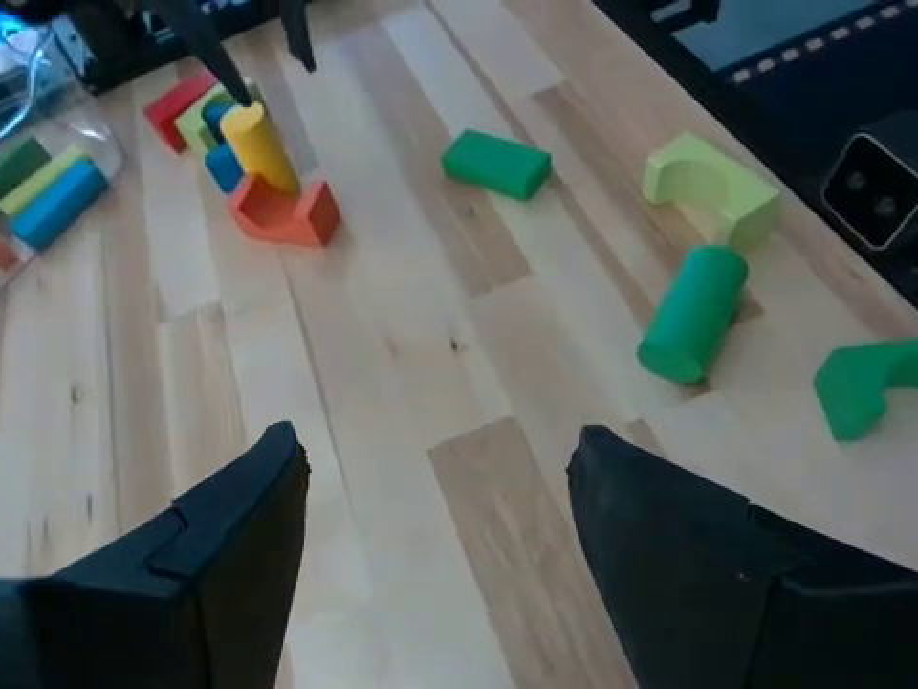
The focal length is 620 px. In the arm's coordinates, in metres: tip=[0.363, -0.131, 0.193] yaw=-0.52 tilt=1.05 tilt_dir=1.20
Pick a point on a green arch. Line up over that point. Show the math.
Green arch: pixel (905, 376)
Where the gripper would land: (522, 671)
Error right in the picture ≈ 0.170 m
Error up in the picture ≈ 0.094 m
Picture right, in the arm's axes = (cos(yaw), sin(yaw)) = (cos(-0.52), sin(-0.52)) = (0.868, -0.497)
Picture up, in the arm's axes = (-sin(yaw), cos(yaw)) = (0.497, 0.868)
Move = error right * picture right + error up * picture up = 0.170 * (0.868, -0.497) + 0.094 * (0.497, 0.868) = (0.194, -0.003) m
Goal = tip + move = (0.363, -0.131) + (0.194, -0.003) = (0.557, -0.134) m
Distance to move = sqrt(0.194^2 + (-0.003)^2) = 0.194 m
Lined up before moving (within 0.02 m)? 0.194 >= 0.02, so no
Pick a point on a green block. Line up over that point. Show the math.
Green block: pixel (498, 163)
Where the gripper would land: (522, 671)
Error right in the picture ≈ 0.028 m (measured parallel to the ground, though from here the point appears left of the landing spot)
Error up in the picture ≈ 0.264 m
Picture right, in the arm's axes = (cos(yaw), sin(yaw)) = (cos(-0.52), sin(-0.52)) = (0.868, -0.497)
Picture up, in the arm's axes = (-sin(yaw), cos(yaw)) = (0.497, 0.868)
Move = error right * picture right + error up * picture up = 0.028 * (0.868, -0.497) + 0.264 * (0.497, 0.868) = (0.156, 0.215) m
Goal = tip + move = (0.363, -0.131) + (0.156, 0.215) = (0.519, 0.084) m
Distance to move = sqrt(0.156^2 + 0.215^2) = 0.266 m
Lined up before moving (within 0.02 m)? 0.266 >= 0.02, so no
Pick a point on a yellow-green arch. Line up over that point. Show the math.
Yellow-green arch: pixel (708, 186)
Where the gripper would land: (522, 671)
Error right in the picture ≈ 0.130 m
Error up in the picture ≈ 0.212 m
Picture right, in the arm's axes = (cos(yaw), sin(yaw)) = (cos(-0.52), sin(-0.52)) = (0.868, -0.497)
Picture up, in the arm's axes = (-sin(yaw), cos(yaw)) = (0.497, 0.868)
Move = error right * picture right + error up * picture up = 0.130 * (0.868, -0.497) + 0.212 * (0.497, 0.868) = (0.218, 0.119) m
Goal = tip + move = (0.363, -0.131) + (0.218, 0.119) = (0.581, -0.012) m
Distance to move = sqrt(0.218^2 + 0.119^2) = 0.248 m
Lined up before moving (within 0.02 m)? 0.248 >= 0.02, so no
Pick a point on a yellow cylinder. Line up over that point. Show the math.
Yellow cylinder: pixel (251, 140)
Where the gripper would land: (522, 671)
Error right in the picture ≈ -0.116 m
Error up in the picture ≈ 0.286 m
Picture right, in the arm's axes = (cos(yaw), sin(yaw)) = (cos(-0.52), sin(-0.52)) = (0.868, -0.497)
Picture up, in the arm's axes = (-sin(yaw), cos(yaw)) = (0.497, 0.868)
Move = error right * picture right + error up * picture up = -0.116 * (0.868, -0.497) + 0.286 * (0.497, 0.868) = (0.041, 0.306) m
Goal = tip + move = (0.363, -0.131) + (0.041, 0.306) = (0.404, 0.175) m
Distance to move = sqrt(0.041^2 + 0.306^2) = 0.309 m
Lined up before moving (within 0.02 m)? 0.309 >= 0.02, so no
